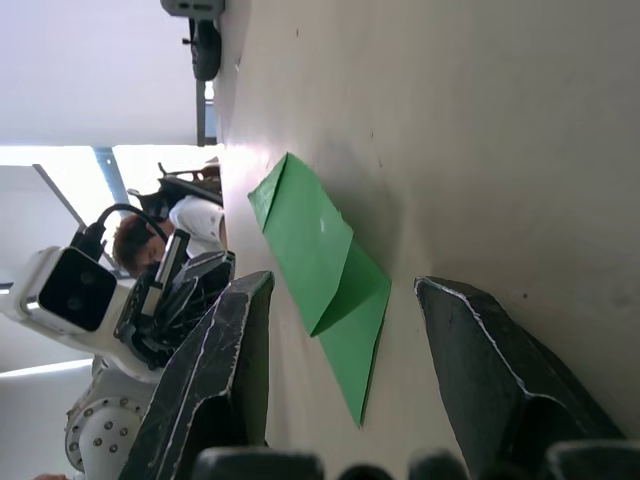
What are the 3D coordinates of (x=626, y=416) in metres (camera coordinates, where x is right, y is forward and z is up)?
(0.052, 0.066, -0.031)

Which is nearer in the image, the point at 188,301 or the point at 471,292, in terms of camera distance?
the point at 471,292

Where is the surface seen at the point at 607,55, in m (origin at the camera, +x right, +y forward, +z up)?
(0.046, 0.062, 0.029)

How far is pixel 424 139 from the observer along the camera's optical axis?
10.8cm

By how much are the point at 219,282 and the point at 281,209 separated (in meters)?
0.070

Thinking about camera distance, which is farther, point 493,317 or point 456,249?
point 456,249

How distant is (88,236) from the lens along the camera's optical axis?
0.243 m

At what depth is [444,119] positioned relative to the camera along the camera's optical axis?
0.327 feet

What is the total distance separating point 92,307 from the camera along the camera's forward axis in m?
0.219

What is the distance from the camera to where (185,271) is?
228 millimetres

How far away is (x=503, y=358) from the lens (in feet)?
0.208

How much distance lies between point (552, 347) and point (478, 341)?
19mm

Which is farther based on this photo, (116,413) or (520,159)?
(116,413)

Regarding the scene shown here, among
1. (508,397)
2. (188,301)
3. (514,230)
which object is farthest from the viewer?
(188,301)

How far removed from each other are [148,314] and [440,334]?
0.188 meters

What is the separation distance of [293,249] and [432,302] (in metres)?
0.076

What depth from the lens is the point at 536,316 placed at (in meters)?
0.079

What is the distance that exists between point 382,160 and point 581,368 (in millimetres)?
83

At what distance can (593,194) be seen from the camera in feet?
0.218

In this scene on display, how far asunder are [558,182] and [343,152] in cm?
10.4

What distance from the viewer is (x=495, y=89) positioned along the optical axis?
8.3cm

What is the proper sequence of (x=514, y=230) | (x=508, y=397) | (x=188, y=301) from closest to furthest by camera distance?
(x=508, y=397)
(x=514, y=230)
(x=188, y=301)

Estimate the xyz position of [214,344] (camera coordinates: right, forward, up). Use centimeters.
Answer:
(-1.8, 6.7, -1.8)
